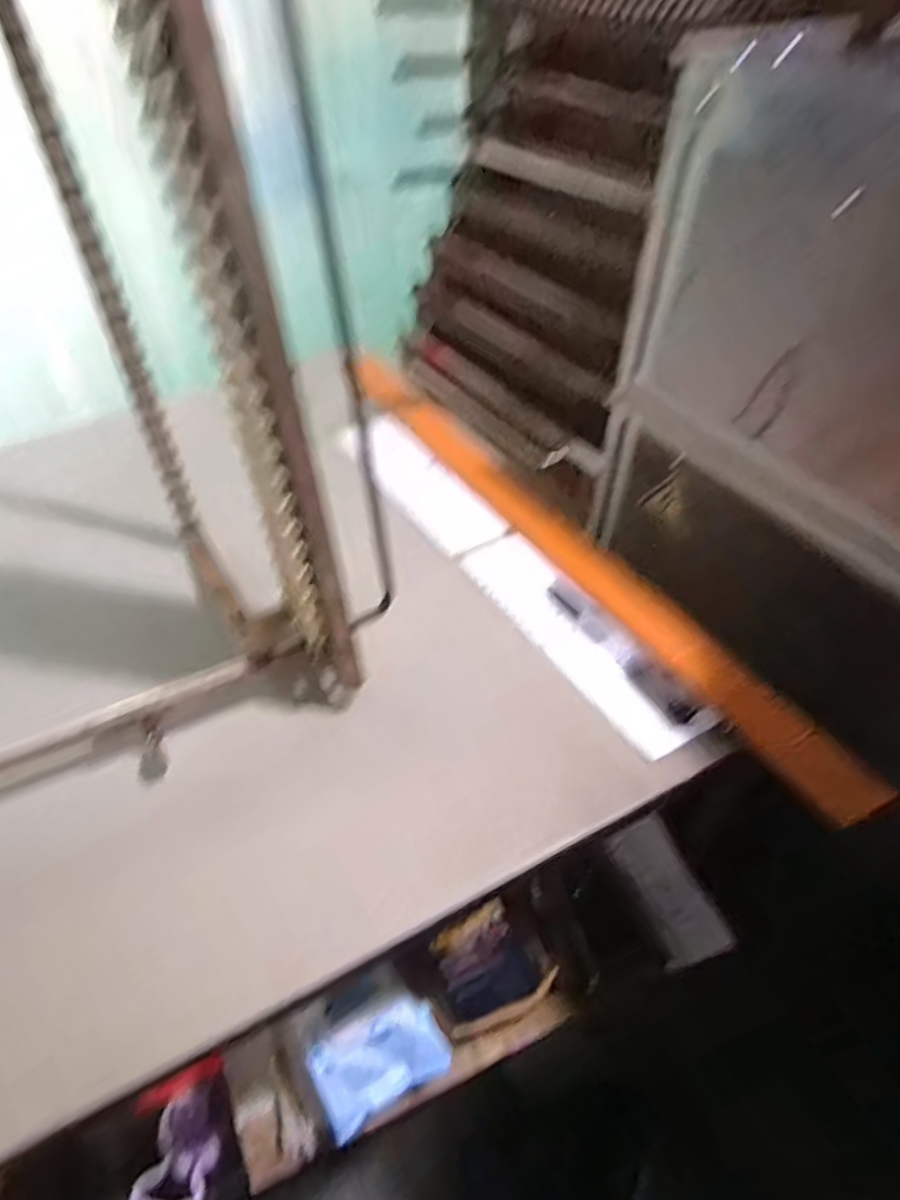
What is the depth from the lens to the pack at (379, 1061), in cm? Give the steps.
Opposite edges: (318, 1099), (436, 1021)
Real size parallel to the image plane ~ 10.0 cm
Size in pixels = sqrt((436 - 318)**2 + (1099 - 1021)**2) = 141 px
Focal length ~ 670 px
Distance from the camera = focal length * real size / size in pixels = 670 * 10.0 / 141 = 47.5 cm
